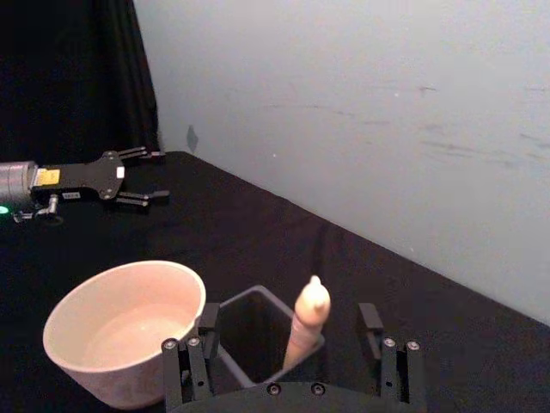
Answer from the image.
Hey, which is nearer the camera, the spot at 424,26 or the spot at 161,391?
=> the spot at 161,391
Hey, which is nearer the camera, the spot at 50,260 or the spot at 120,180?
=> the spot at 120,180
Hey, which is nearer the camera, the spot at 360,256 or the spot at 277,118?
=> the spot at 360,256
